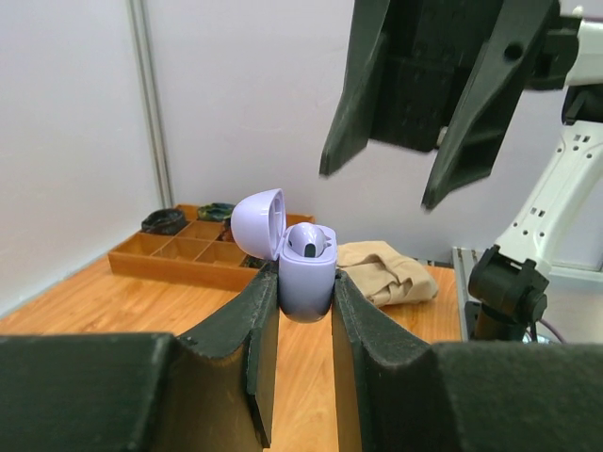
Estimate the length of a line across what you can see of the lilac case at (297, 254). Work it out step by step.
Real size ~ 4.6 cm
Edges: (256, 194), (330, 303)
Size in the image = sqrt((330 - 256)**2 + (303 - 194)**2) = 132 px
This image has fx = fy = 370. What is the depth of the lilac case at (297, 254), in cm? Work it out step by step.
Distance = focal length * real size / size in the image = 370 * 4.6 / 132 = 12.9 cm
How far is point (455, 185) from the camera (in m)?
0.18
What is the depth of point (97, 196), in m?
0.78
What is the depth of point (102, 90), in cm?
75.8
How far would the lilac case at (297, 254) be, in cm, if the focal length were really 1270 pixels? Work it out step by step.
Distance = focal length * real size / size in the image = 1270 * 4.6 / 132 = 44.3 cm
